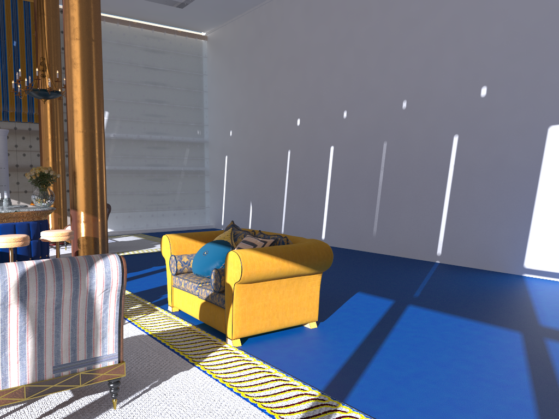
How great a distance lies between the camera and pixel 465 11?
25.1 feet

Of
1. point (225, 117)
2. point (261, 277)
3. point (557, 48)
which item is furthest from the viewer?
point (225, 117)

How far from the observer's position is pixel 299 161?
36.7ft

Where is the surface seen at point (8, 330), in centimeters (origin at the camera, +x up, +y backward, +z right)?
(-60, -250, -145)

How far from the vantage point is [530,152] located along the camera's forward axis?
6.93m

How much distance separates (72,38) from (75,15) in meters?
0.31

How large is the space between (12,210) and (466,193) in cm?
654

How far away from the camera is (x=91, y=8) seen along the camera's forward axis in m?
6.72

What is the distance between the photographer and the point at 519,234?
23.3 feet

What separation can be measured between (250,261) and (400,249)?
18.0 feet

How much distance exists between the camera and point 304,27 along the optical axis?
10842mm

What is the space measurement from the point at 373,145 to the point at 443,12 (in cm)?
258

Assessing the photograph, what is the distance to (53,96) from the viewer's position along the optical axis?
9195mm

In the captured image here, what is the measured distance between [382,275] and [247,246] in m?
3.21

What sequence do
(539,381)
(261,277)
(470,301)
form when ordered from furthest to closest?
1. (470,301)
2. (261,277)
3. (539,381)

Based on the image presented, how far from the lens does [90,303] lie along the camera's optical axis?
2710 millimetres

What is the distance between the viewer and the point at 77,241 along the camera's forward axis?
22.5ft

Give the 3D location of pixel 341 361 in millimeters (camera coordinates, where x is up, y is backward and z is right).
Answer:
(-1143, -3769, 402)

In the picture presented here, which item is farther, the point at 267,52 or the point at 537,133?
the point at 267,52

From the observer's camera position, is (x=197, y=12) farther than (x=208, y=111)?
No

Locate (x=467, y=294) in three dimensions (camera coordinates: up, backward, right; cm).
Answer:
(-98, -593, 218)

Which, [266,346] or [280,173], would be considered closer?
[266,346]

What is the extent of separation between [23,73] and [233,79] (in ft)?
16.9
